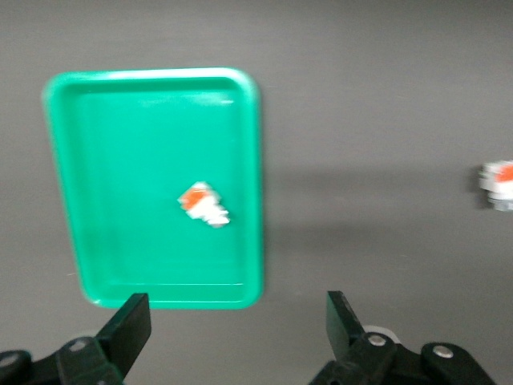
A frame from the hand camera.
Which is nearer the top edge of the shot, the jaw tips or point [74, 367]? The jaw tips.
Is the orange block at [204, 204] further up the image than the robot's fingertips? Yes.
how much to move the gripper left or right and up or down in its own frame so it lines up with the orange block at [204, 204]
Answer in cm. 6.2 cm to the left; 2.9 cm up.
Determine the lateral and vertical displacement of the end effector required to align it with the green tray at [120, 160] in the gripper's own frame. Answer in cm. 18.2 cm to the left; 8.8 cm up.
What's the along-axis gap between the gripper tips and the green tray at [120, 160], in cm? 27.4 cm.
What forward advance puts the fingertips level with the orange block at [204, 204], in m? 0.250 m.
